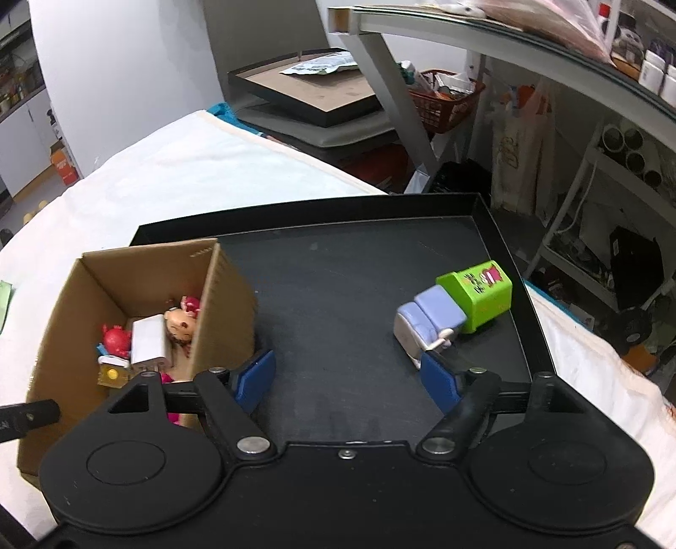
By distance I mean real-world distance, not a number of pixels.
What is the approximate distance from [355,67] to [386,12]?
21.14 inches

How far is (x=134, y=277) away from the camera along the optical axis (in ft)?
0.727

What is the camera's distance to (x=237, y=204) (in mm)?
383

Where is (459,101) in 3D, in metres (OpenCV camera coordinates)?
(0.200, -0.317, 0.474)

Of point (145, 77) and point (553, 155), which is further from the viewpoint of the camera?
point (145, 77)

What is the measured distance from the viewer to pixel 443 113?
0.495 m

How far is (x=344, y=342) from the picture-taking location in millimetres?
261

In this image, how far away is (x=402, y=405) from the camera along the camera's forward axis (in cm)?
22.6

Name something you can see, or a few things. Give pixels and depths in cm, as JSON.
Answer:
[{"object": "small yellow jar", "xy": [112, 372], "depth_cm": 20.6}, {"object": "white charger", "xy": [146, 340], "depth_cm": 22.8}, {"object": "cardboard box", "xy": [228, 296], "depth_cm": 20.2}, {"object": "red toy", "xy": [116, 338], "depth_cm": 22.1}, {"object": "girl figurine", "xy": [180, 323], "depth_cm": 23.1}, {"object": "brown tray", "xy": [313, 85], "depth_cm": 65.2}]

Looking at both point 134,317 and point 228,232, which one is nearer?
point 134,317

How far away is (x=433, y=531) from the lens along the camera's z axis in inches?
1.38

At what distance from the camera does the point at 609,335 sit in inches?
19.49

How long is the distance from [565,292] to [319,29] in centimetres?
104.9

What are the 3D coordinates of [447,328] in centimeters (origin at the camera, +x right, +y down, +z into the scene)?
(7.3, 3.7, 22.1)

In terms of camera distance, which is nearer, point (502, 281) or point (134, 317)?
point (502, 281)

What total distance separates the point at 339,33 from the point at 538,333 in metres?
0.400

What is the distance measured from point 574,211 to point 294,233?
54.9 centimetres

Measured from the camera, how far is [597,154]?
37.2 centimetres
